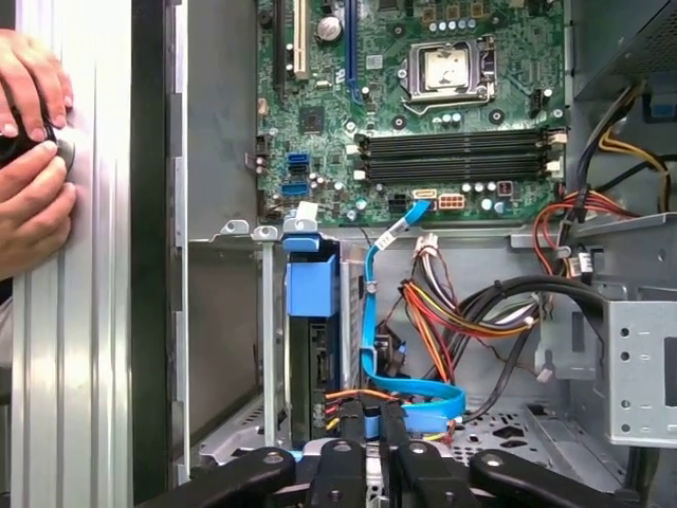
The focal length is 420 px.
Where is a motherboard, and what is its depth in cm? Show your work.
Position in the image: (396, 103)
Opposite edges: (257, 113), (565, 113)
Span in pixels = 565 - 257 = 308 px
Actual span ~ 24.5 cm
Distance = focal length * actual span / span in pixels = 420 * 24.5 / 308 = 33.4 cm
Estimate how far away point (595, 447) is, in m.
0.266
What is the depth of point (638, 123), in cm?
31.6
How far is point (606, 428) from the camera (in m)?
0.179
